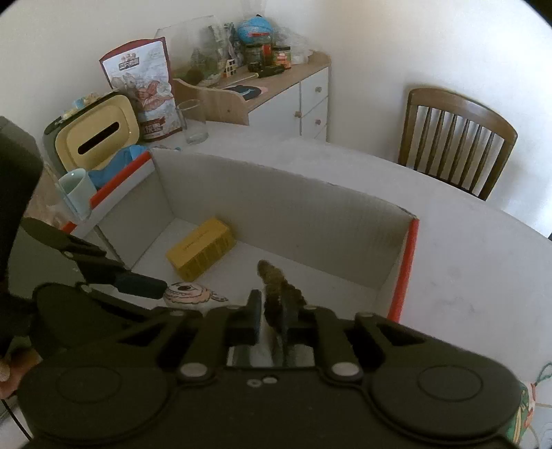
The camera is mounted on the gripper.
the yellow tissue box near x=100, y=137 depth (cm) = 38.2
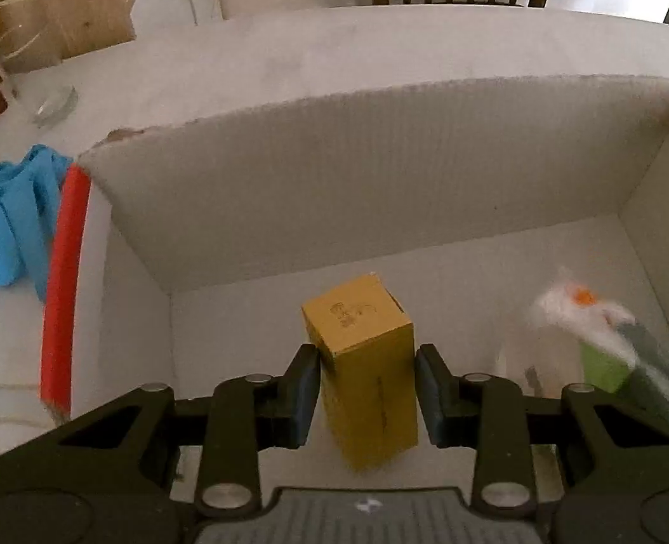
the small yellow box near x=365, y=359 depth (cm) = 14.1
